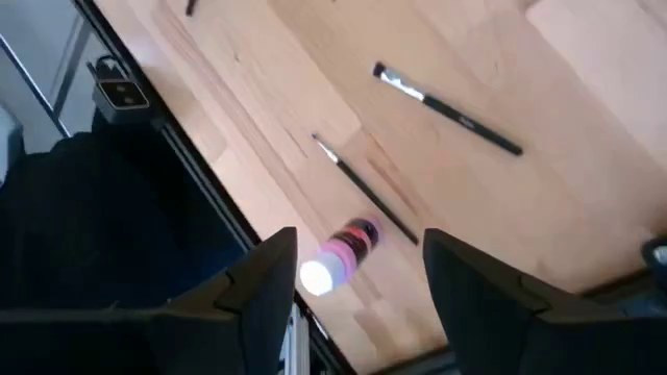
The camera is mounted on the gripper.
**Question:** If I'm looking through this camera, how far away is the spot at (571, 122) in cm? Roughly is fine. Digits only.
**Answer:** 23

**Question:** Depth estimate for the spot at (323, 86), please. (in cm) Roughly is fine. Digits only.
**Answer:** 31

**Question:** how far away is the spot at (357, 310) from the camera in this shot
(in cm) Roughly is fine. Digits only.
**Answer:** 36

